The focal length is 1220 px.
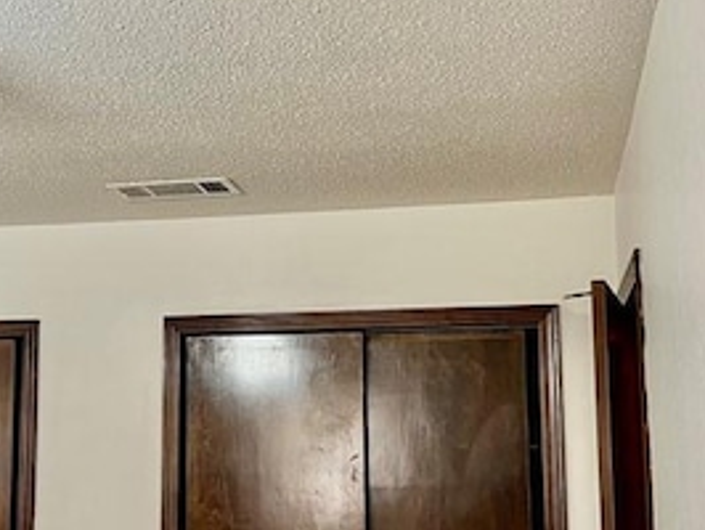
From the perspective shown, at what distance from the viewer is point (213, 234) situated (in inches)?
169

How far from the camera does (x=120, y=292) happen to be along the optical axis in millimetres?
4292

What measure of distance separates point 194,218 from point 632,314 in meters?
1.70

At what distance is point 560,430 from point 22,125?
195 cm

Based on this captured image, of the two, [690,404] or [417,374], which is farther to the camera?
[417,374]

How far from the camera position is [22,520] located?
414 cm

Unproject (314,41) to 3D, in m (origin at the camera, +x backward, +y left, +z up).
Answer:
(-2.70, 0.09, 0.49)

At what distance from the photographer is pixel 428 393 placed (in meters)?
4.07

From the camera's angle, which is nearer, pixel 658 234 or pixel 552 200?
pixel 658 234

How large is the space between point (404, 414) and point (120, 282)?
111cm

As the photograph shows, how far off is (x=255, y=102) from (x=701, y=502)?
5.13 feet

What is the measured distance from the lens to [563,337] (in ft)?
13.3

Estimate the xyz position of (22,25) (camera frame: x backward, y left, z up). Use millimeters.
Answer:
(-2527, 693, 505)

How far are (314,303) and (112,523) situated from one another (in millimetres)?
1030

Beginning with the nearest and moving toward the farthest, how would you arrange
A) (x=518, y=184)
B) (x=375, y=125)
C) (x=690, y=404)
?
(x=690, y=404), (x=375, y=125), (x=518, y=184)

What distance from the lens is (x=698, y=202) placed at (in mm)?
1971

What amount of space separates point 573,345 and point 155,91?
1740mm

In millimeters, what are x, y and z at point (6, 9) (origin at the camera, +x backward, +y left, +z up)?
(-2442, 703, 521)

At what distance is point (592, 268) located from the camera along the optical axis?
161 inches

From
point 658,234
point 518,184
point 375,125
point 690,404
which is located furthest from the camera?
point 518,184

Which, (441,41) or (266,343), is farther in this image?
(266,343)

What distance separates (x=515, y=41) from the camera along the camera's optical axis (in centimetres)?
272

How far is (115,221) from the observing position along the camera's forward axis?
433 cm
